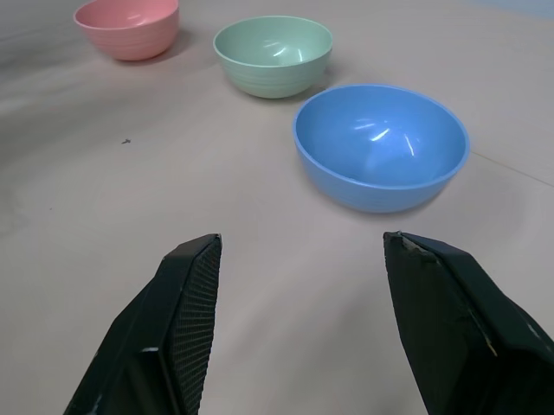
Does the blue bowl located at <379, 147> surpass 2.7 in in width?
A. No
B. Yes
B.
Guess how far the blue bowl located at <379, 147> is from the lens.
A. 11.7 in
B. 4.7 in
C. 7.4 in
A.
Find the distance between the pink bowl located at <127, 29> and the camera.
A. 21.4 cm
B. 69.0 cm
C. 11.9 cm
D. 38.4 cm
D.
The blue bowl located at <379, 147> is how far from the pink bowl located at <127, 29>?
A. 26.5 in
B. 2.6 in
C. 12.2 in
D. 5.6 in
C.
